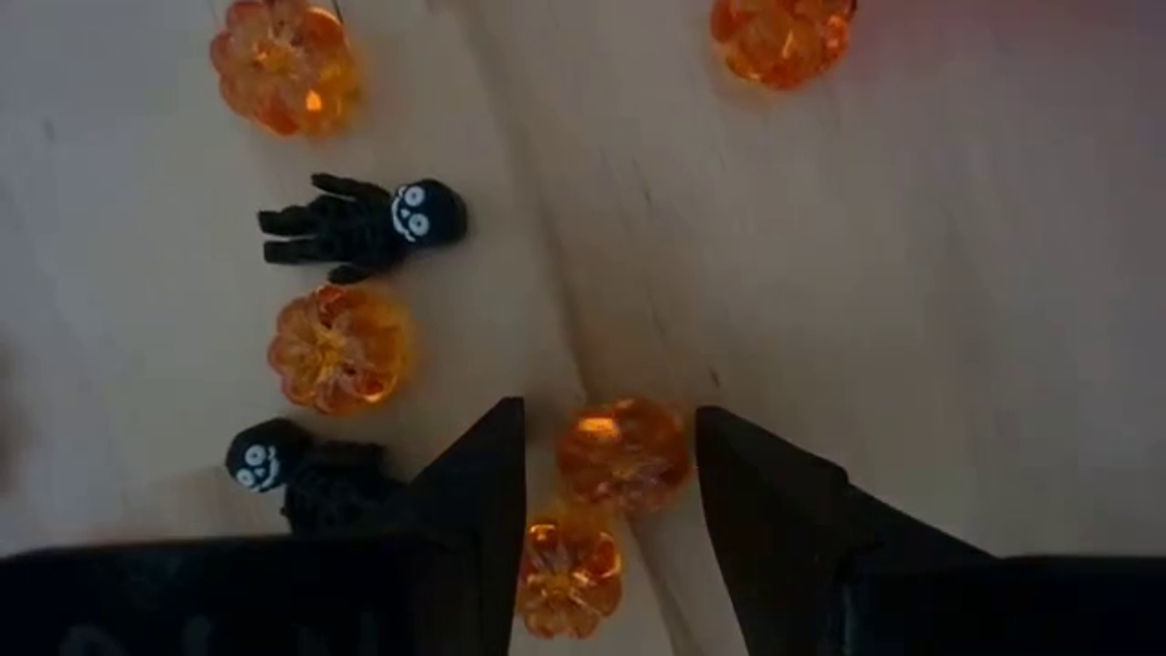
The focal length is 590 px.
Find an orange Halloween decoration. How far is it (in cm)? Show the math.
Location: (281, 55)
Edges: (215, 68), (356, 68)
Size in the image = 356 - 215 = 141 px
Actual size ~ 2.4 cm
Distance from the camera = focal length * actual size / size in the image = 590 * 2.4 / 141 = 10.0 cm
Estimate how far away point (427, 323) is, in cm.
11.1
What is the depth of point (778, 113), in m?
0.11
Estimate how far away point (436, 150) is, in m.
0.11
